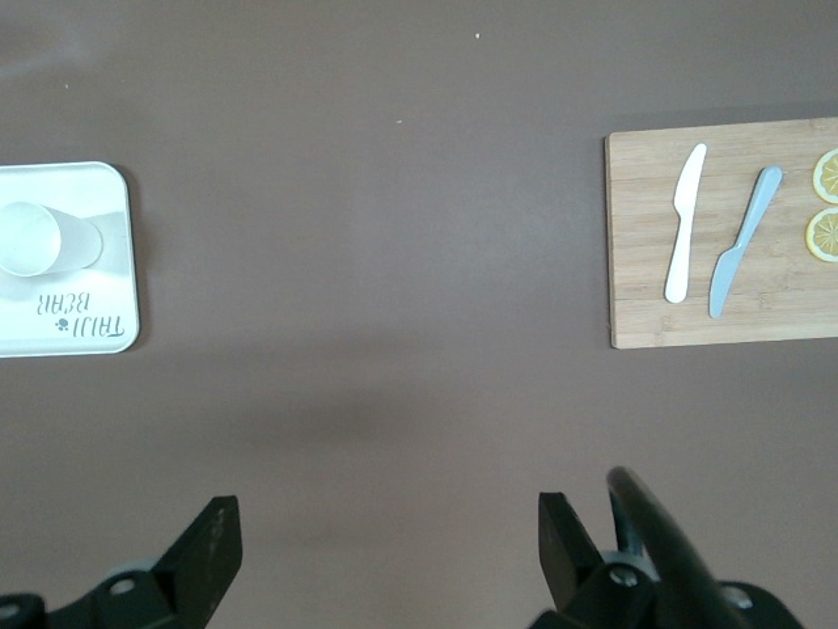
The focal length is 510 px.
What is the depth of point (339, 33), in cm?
56.2
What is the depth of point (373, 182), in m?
0.57
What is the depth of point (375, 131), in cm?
56.9
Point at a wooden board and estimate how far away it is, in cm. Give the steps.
Position in the image: (783, 291)
Opposite edges: (719, 126), (730, 340)
Apparent size = √((730 − 719)² + (340 − 126)²) = 214 px
Physical size ≈ 23.5 cm
Depth = focal length × physical size / apparent size = 510 × 23.5 / 214 = 56.0 cm
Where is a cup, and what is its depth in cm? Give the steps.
Position in the image: (42, 239)
Opposite edges: (51, 209), (51, 273)
Apparent size = 273 − 209 = 64 px
Physical size ≈ 6.5 cm
Depth = focal length × physical size / apparent size = 510 × 6.5 / 64 = 51.8 cm
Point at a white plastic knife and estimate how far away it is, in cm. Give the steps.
Position in the image: (688, 182)
Opposite edges: (672, 302), (694, 147)
Apparent size = √((694 − 672)² + (302 − 147)²) = 157 px
Physical size ≈ 16.9 cm
Depth = focal length × physical size / apparent size = 510 × 16.9 / 157 = 54.9 cm
